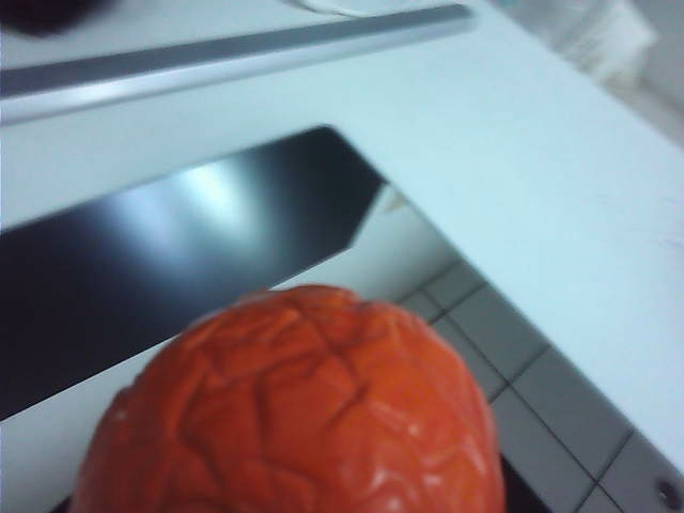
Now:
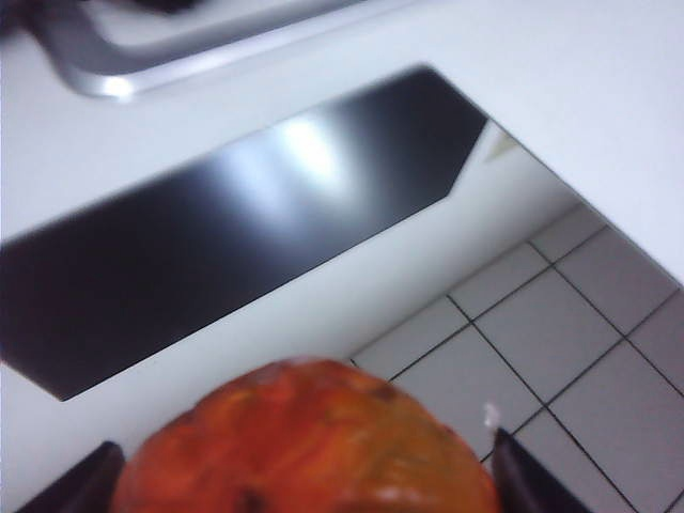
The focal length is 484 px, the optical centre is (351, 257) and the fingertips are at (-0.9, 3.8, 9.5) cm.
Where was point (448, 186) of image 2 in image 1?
[347, 237]
